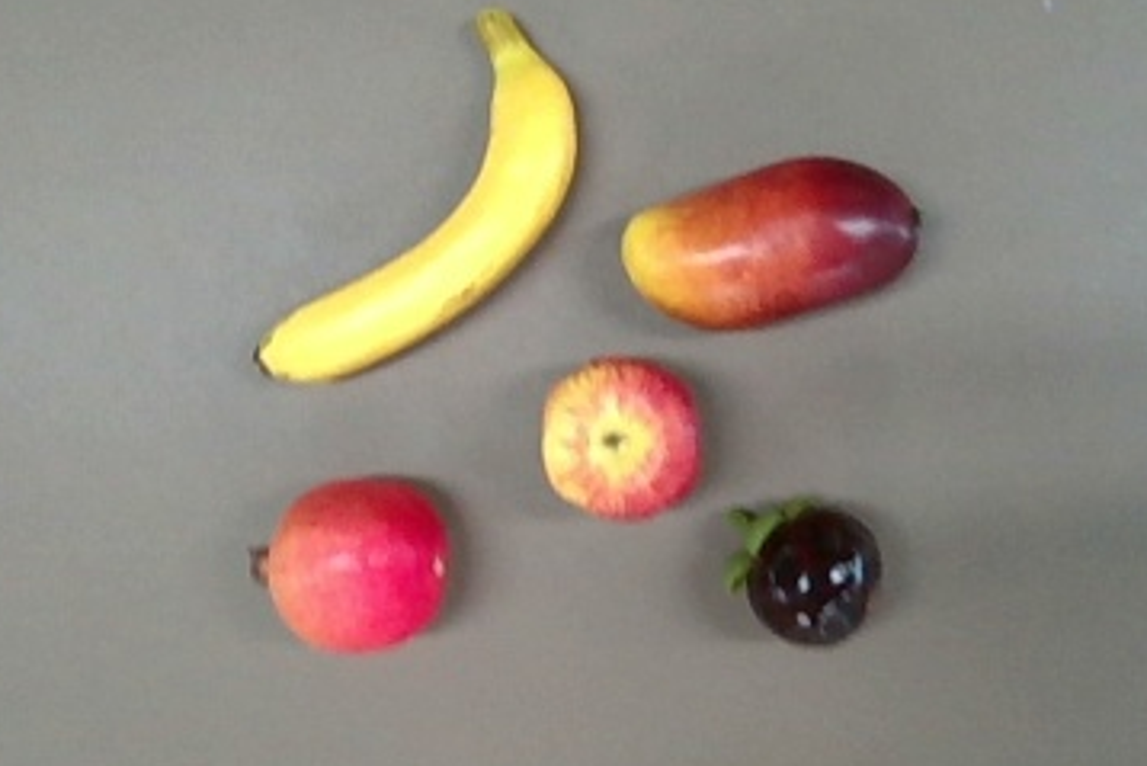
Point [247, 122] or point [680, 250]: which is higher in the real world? Point [680, 250].
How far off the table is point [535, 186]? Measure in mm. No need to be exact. Approximately 29 mm.
